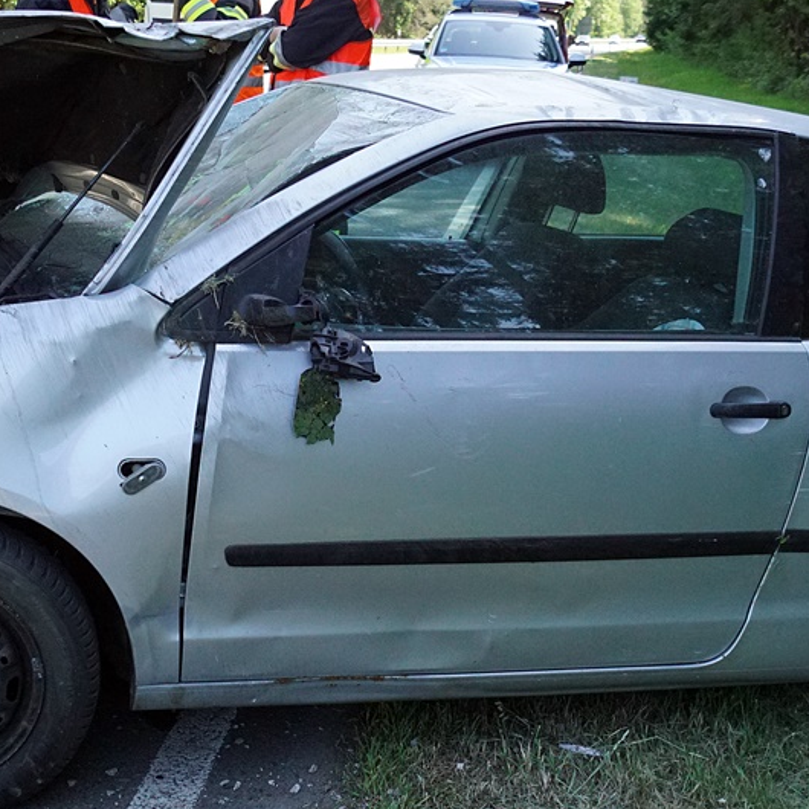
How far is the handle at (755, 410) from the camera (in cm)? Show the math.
Edge pixels: (709, 411), (791, 409)
Actual span ≈ 16.5 cm
Apparent span = √((791 − 709)² + (411 − 409)²) = 82 px
Focal length ≈ 1370 px
Distance from the camera = focal length × actual span ÷ apparent span = 1370 × 16.5 ÷ 82 = 275.7 cm
